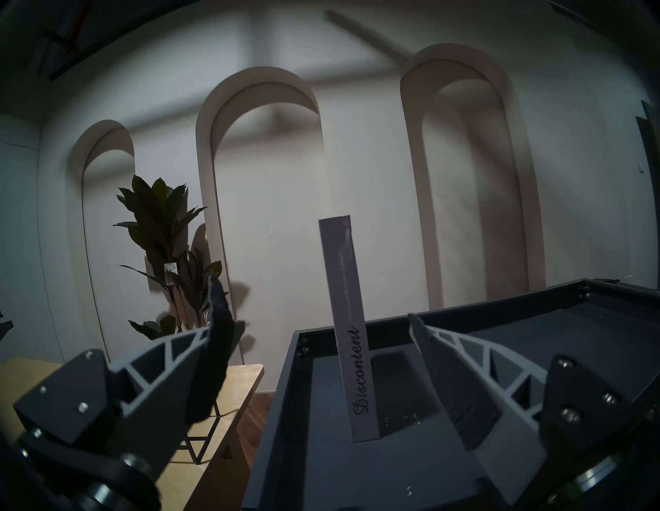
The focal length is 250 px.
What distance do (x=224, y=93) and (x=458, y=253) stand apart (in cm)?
191.2

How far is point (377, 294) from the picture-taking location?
1482 mm

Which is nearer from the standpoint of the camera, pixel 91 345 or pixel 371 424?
pixel 371 424

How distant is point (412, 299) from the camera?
1468 mm

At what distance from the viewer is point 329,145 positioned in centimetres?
145.1

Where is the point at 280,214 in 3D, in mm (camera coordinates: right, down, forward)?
(-307, -275, 1676)

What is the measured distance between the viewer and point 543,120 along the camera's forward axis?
1.330 metres

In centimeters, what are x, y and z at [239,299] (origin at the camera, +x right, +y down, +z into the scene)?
(-61.7, 31.8, 174.5)

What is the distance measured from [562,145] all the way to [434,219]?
100.8 cm

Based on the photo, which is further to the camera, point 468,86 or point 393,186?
point 468,86

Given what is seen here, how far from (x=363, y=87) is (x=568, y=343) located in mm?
1585

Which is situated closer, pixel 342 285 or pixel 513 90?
pixel 342 285

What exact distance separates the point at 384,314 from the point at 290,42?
181.6 cm

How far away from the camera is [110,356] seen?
1.854 meters

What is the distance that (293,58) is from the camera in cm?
142.9

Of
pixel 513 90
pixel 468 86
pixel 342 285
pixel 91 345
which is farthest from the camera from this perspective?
pixel 91 345

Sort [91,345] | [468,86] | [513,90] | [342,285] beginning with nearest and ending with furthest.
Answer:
[342,285] → [513,90] → [468,86] → [91,345]

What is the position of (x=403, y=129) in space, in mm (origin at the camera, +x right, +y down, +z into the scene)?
(455, -740, 1413)

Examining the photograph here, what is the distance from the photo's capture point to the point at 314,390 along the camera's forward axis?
1.199ft

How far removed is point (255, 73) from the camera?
1.510 m

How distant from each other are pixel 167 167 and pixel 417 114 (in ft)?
5.527

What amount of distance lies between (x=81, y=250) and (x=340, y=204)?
215.4 centimetres

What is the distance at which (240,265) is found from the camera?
67.94 inches
